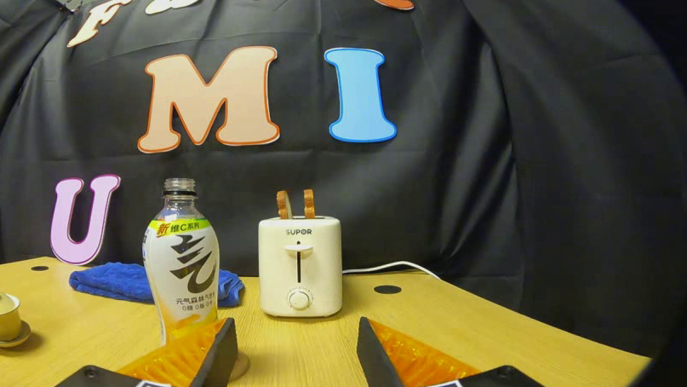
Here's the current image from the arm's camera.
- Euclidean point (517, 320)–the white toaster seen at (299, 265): 0.346 m
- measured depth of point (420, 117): 0.660 m
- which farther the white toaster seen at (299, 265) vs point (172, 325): The white toaster seen at (299, 265)
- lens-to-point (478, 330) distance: 0.299 m
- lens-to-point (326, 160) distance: 0.640 m
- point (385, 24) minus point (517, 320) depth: 0.384 m
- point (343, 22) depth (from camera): 0.675 m
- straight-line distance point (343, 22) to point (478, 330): 0.887 m
